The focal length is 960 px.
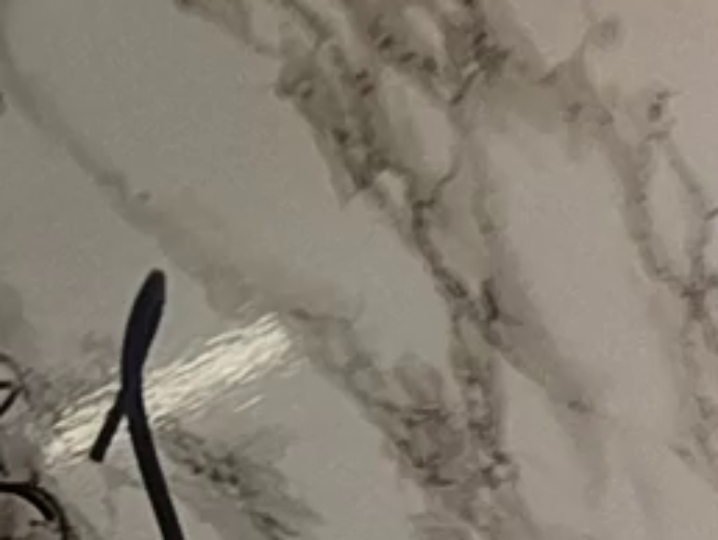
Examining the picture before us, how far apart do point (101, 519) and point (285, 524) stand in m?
0.057

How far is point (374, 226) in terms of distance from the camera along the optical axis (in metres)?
0.325

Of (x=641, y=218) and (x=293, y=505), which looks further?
(x=641, y=218)

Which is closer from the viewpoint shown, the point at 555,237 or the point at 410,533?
the point at 410,533

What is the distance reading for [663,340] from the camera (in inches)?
14.02

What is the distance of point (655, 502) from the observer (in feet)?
1.120

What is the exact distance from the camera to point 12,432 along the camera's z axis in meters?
0.271

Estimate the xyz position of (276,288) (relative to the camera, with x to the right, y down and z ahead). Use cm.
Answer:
(-2.6, 0.6, 30.8)

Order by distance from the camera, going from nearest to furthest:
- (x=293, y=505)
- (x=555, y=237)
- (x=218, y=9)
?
(x=293, y=505), (x=218, y=9), (x=555, y=237)

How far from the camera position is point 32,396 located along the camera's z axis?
27.5 cm

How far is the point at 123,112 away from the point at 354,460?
13.5cm

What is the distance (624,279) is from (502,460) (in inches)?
3.34

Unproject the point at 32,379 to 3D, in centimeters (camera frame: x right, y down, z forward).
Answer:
(-9.7, 3.5, 27.6)

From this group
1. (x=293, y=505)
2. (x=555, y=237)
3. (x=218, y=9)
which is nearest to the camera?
(x=293, y=505)

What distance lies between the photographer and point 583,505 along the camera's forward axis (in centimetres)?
33.1

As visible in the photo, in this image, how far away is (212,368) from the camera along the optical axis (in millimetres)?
296

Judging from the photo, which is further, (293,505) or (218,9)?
(218,9)

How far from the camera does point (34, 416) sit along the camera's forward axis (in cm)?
27.4

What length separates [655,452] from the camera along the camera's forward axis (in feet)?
1.132

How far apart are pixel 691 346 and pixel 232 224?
0.604 ft

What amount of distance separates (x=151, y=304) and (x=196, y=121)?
0.064 m

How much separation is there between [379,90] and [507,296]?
85 mm

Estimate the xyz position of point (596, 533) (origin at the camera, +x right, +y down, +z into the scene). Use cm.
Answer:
(8.6, 9.4, 33.1)
